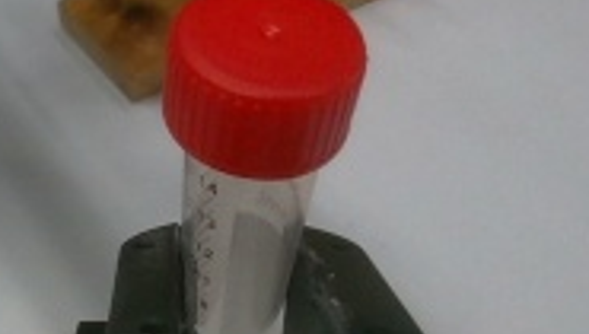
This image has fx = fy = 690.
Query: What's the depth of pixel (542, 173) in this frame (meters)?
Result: Close to 0.310m.
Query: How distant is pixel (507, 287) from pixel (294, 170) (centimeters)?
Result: Close to 21.8cm.
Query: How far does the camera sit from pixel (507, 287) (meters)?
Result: Estimated at 0.266m.
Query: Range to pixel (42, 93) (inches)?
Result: I'd say 11.7in.
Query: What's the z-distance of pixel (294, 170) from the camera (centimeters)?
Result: About 6.7cm.
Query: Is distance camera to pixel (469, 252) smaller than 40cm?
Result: yes
